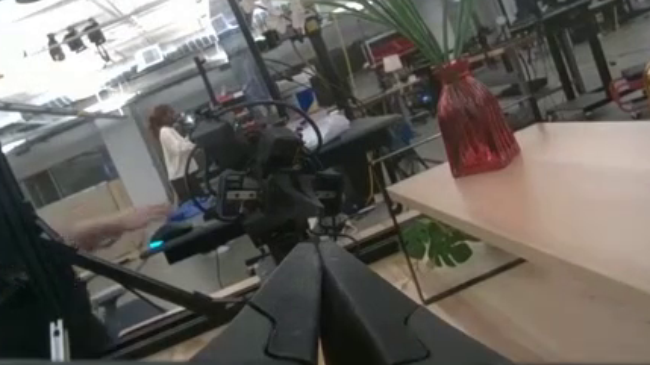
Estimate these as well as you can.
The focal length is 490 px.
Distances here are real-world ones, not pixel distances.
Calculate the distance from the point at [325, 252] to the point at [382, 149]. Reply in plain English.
Best guess: 135.6 centimeters.
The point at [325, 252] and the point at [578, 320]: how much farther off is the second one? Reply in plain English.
My estimate is 36.0 centimeters.
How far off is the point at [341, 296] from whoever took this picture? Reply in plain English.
About 8.2 centimeters.
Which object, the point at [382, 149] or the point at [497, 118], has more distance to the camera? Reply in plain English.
The point at [382, 149] is deeper.
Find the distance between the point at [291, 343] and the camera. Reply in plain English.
About 6.3 centimeters.
